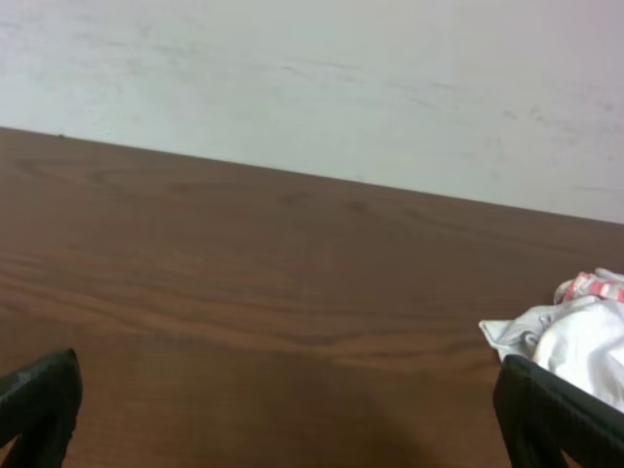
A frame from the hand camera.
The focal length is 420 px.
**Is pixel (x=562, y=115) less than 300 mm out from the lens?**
no

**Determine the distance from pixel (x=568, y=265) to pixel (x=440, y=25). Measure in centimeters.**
32.1 cm

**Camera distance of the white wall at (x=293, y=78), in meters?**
0.530 m

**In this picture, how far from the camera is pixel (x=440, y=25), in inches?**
19.7 in

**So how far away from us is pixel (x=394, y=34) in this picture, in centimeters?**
50.4 cm

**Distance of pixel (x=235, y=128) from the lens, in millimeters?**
563 mm

